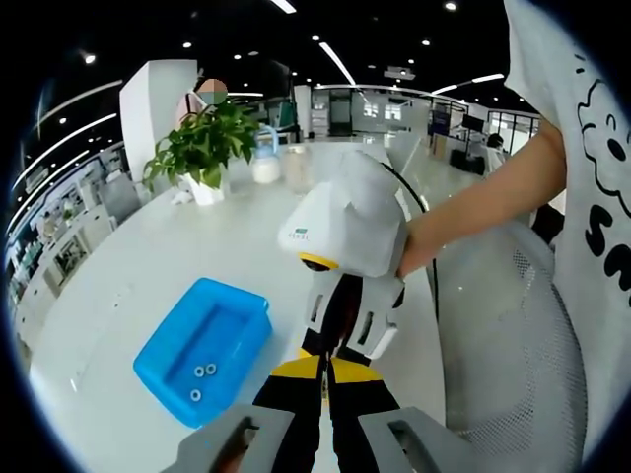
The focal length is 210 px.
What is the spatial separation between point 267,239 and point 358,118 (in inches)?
237.43

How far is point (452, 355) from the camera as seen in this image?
0.211 m

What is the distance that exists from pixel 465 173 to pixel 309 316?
203.41 inches

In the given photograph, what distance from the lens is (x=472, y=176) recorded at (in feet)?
11.981

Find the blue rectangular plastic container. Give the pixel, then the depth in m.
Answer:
(227,325), 0.252 m

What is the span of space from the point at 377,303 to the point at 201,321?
245 mm

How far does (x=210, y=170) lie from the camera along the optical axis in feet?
1.600

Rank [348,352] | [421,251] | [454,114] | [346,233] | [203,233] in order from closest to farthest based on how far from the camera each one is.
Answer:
[346,233]
[348,352]
[421,251]
[203,233]
[454,114]

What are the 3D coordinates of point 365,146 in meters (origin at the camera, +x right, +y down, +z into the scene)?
(0.257, -0.766, 1.293)

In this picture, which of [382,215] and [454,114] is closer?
[382,215]

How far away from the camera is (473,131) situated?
333.2 cm

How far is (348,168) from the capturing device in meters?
0.112

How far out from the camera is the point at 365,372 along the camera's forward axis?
3.46 inches

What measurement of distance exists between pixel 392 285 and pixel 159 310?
1.207 ft

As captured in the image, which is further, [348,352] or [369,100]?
[369,100]

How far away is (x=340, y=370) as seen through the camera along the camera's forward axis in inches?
3.74

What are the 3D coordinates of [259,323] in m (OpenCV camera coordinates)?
(-0.077, 0.076, 0.218)

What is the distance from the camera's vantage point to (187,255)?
0.384 m
